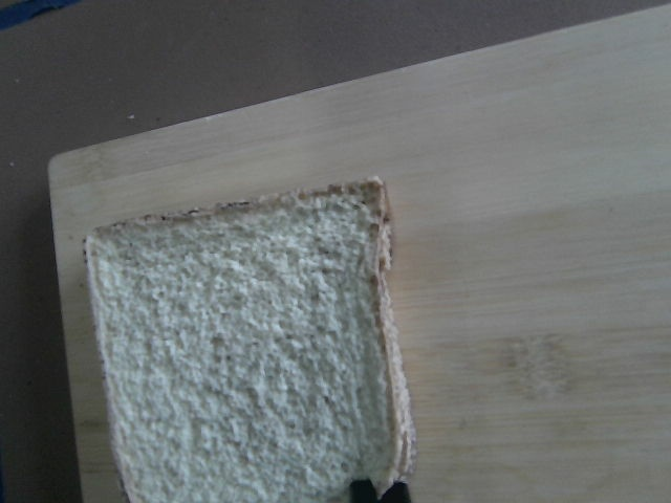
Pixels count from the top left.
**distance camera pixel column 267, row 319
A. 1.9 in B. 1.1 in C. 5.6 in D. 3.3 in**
C.

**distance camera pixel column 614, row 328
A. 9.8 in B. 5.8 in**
B.

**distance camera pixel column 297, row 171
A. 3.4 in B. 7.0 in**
B.

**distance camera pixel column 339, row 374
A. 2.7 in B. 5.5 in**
B.

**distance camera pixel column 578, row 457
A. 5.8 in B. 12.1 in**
A.

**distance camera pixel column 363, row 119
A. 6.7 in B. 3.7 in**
A.

